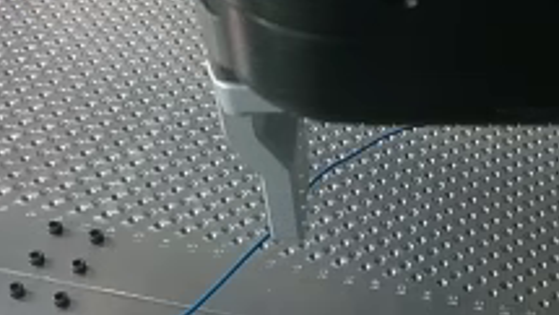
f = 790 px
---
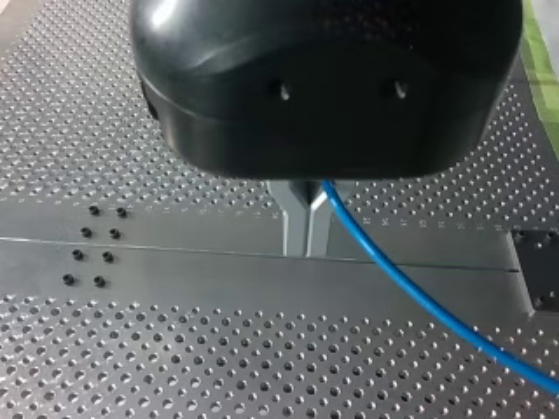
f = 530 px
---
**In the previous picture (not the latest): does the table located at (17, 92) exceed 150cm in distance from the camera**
No

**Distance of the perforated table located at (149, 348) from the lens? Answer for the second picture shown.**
46.9cm

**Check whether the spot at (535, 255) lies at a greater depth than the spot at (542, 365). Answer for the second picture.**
Yes

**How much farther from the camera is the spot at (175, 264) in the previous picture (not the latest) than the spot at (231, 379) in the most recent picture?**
13.1cm

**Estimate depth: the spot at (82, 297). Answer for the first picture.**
55.6cm

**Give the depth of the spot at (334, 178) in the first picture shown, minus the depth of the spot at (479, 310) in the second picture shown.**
15.8cm

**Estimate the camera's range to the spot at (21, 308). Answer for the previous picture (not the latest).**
54.7cm

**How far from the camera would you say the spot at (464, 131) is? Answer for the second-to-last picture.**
73.1cm

